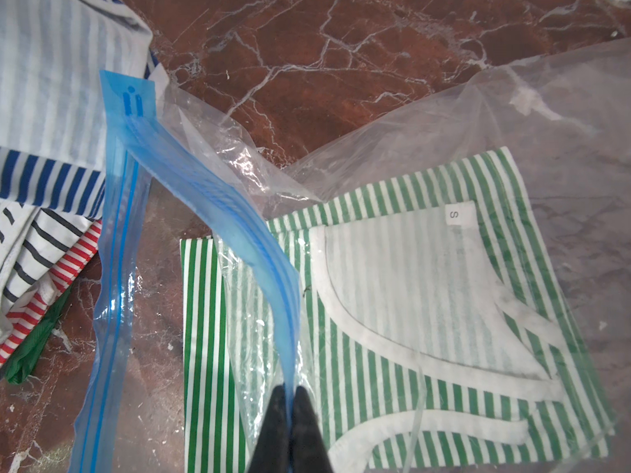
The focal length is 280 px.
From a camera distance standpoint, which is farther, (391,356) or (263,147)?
(263,147)

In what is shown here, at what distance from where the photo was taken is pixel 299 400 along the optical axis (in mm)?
83

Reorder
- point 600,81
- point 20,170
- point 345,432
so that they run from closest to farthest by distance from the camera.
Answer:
point 20,170 → point 345,432 → point 600,81

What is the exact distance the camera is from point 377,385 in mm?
202

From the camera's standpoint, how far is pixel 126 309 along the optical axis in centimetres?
25.8

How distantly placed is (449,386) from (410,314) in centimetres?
4.9

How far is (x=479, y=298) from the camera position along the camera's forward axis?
0.204m

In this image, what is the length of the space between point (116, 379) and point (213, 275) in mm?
134

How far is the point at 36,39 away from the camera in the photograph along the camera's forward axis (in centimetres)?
11.5

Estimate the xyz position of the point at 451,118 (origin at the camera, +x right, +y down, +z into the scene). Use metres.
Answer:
(0.114, -0.093, 0.250)

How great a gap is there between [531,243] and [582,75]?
0.471 ft

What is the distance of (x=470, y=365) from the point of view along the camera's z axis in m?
0.196

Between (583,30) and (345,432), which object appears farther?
(583,30)

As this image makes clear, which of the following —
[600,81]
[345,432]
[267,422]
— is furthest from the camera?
[600,81]

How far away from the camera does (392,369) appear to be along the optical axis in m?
0.202

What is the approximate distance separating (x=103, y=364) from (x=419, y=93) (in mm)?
384

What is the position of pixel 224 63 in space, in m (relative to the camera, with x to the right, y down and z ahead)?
(-0.105, -0.183, 0.308)

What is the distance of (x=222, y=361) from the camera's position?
226 millimetres

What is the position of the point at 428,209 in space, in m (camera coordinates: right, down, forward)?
(0.084, -0.019, 0.221)

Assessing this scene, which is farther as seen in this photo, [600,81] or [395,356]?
[600,81]

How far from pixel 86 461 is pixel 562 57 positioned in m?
0.532

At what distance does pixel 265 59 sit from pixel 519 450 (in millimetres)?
372

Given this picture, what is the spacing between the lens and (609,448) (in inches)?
7.19
